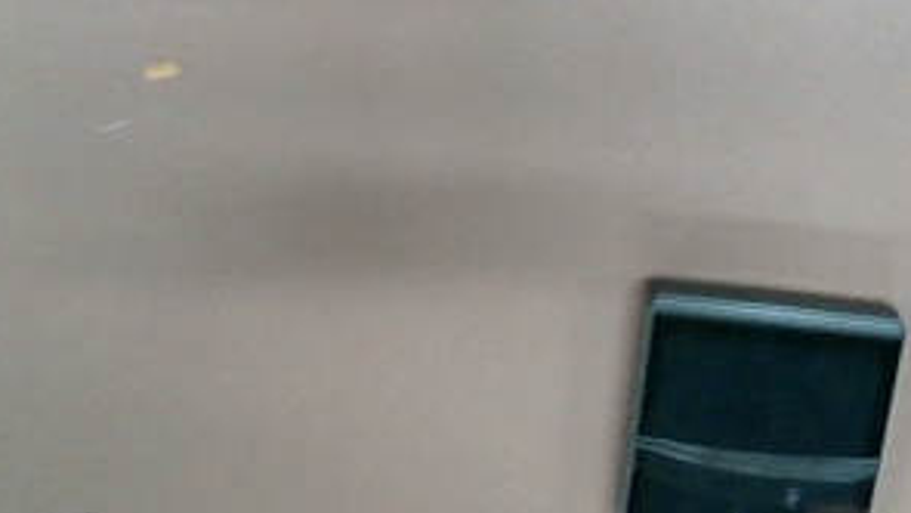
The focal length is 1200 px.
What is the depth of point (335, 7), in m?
0.326
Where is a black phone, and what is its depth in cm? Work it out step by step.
Location: (764, 384)
Opposite edges: (634, 413), (883, 440)
Span in pixels = sqrt((883 - 634)^2 + (440 - 413)^2) = 250 px
Physical span: about 7.1 cm
Depth = focal length * physical span / span in pixels = 1200 * 7.1 / 250 = 34.1 cm
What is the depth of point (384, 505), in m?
0.358
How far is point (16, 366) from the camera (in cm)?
35.3
